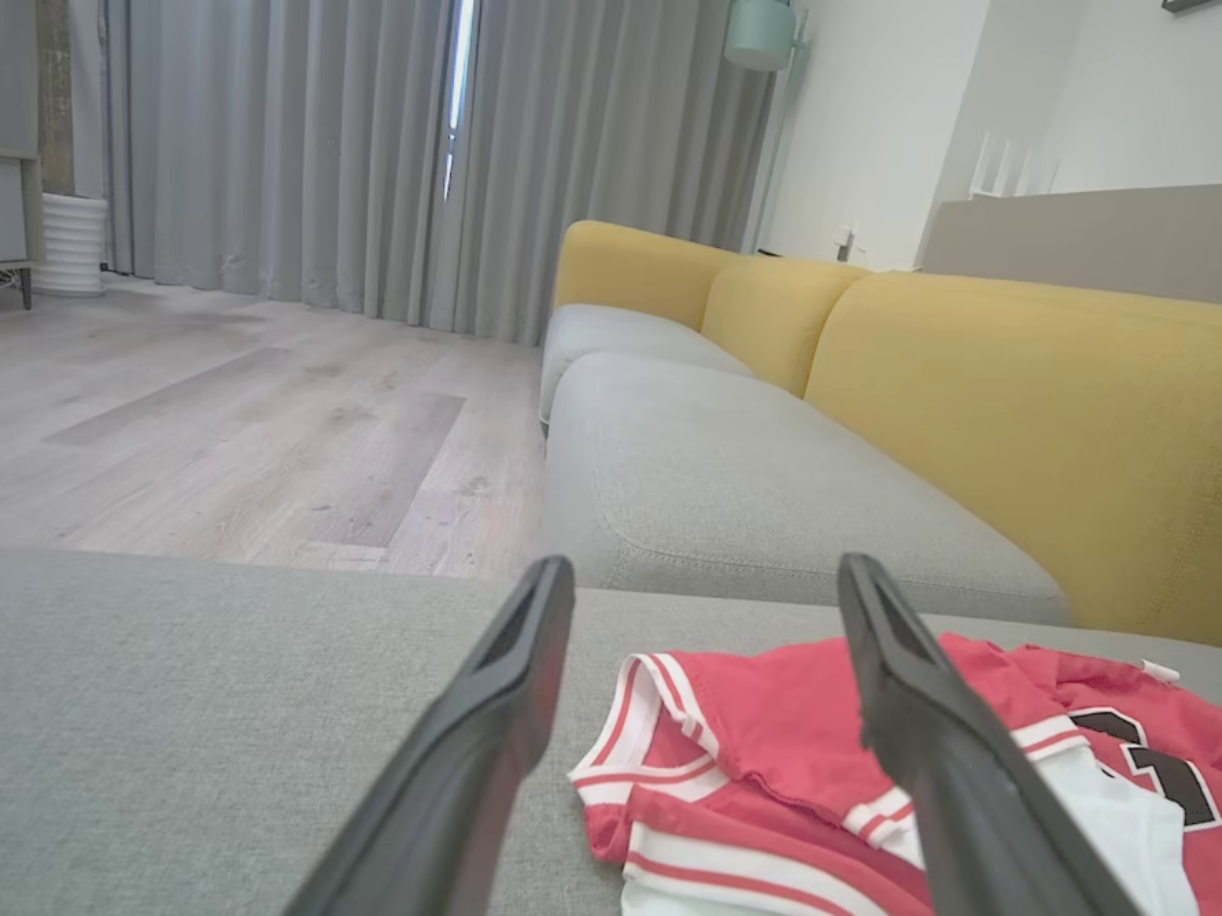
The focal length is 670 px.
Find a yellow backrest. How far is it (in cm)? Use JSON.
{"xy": [1178, 440], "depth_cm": 71.4}
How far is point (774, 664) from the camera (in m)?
0.323
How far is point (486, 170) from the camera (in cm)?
312.2
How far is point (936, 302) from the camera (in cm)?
122.9
